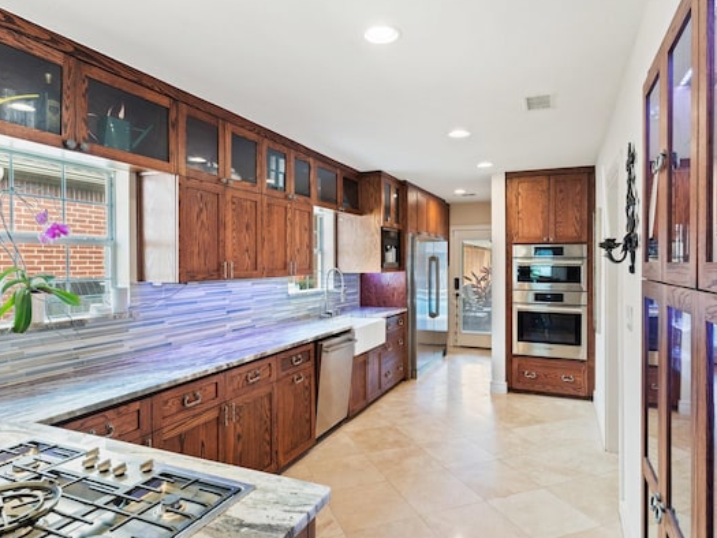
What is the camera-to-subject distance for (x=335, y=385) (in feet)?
12.3

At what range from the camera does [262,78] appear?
8.18 ft

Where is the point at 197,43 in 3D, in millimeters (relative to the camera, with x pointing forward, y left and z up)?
(2108, 732, 1031)

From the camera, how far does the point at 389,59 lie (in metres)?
2.22

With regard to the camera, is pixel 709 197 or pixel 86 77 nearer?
pixel 709 197

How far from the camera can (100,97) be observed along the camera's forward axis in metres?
2.24

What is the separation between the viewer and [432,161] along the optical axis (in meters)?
4.46

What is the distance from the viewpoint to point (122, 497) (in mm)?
1056

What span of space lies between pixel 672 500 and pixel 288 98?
103 inches

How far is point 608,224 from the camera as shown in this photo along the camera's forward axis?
132 inches

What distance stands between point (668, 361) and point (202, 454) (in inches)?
87.9

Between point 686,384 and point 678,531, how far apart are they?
391mm

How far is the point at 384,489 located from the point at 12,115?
9.00ft

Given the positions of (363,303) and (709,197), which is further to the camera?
(363,303)

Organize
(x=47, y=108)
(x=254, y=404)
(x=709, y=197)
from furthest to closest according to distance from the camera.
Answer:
(x=254, y=404) > (x=47, y=108) > (x=709, y=197)

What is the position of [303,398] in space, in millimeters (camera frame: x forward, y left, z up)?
(3378, 400, -956)

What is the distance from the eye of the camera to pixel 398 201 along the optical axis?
5.43 m

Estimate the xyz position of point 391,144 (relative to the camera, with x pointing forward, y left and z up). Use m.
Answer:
(3.79, -0.28, 1.04)

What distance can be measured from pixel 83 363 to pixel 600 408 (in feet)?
12.8

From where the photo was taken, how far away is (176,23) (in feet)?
6.38

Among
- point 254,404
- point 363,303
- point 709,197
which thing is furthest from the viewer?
point 363,303

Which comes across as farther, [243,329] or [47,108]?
[243,329]

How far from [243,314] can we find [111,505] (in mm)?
2745
